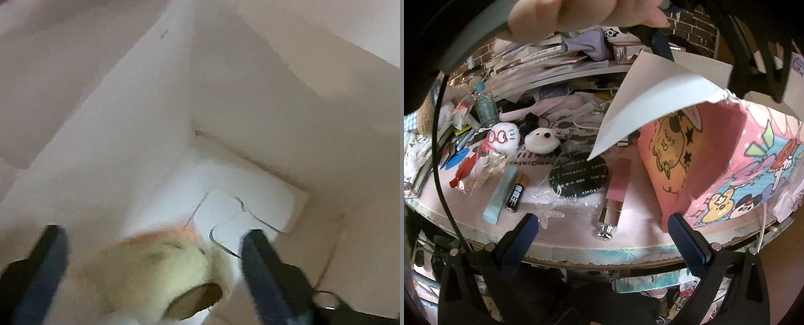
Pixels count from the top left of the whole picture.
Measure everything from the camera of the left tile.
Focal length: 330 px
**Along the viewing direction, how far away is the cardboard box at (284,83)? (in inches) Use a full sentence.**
The cardboard box at (284,83) lies at roughly 6.3 inches from the camera.

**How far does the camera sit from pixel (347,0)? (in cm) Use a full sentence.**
In this image, the depth of pixel (347,0) is roughly 10.9 centimeters.

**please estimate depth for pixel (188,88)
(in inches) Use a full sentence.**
Measured from the camera, pixel (188,88) is 7.6 inches away.

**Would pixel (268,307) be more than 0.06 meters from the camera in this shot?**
Yes.

